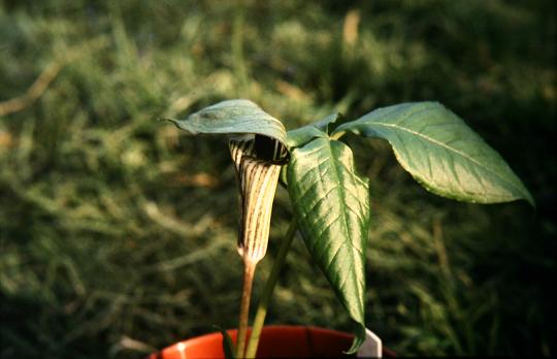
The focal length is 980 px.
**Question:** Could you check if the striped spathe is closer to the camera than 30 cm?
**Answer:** No

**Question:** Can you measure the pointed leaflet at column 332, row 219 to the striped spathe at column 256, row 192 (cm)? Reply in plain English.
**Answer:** The segment joining the pointed leaflet at column 332, row 219 and the striped spathe at column 256, row 192 has a length of 4.7 cm.

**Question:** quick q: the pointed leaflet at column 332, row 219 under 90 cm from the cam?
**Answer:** Yes

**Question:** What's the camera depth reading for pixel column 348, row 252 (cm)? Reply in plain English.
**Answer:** Relative to the camera, pixel column 348, row 252 sits at a depth of 43.9 cm.

